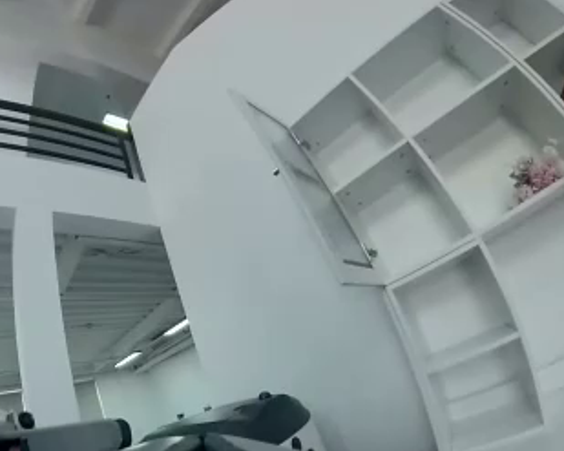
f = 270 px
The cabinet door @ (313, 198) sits 0.68 m from the camera.
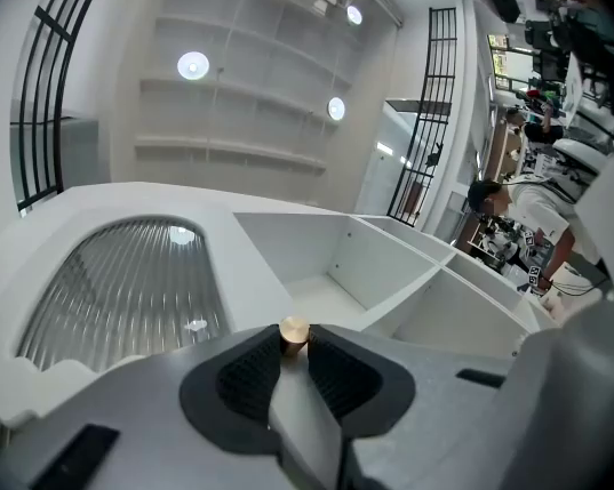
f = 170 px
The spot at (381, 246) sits 0.48 m from the camera.
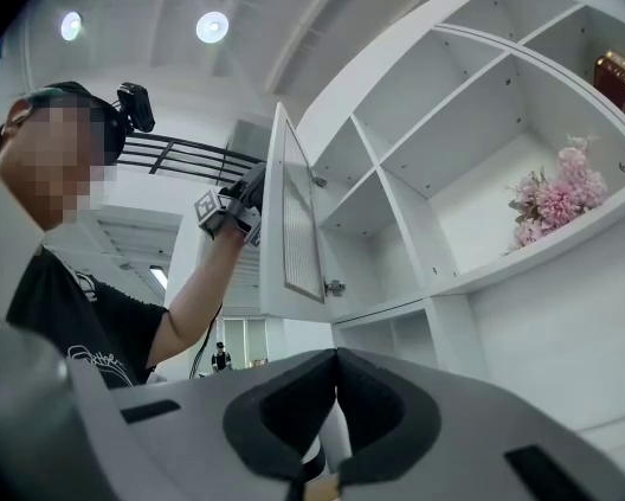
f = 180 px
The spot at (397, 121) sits 0.54 m from the camera.
